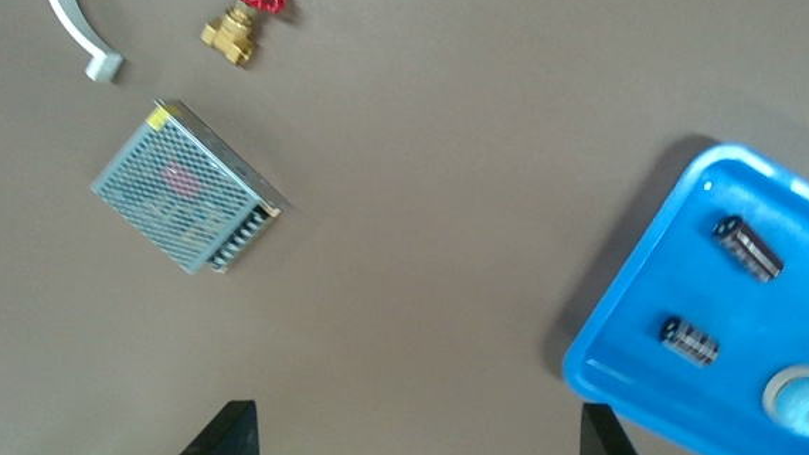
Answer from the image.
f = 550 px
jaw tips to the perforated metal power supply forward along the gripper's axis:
31 centimetres
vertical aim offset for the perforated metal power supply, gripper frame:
Up by 7 centimetres
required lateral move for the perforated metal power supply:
Left
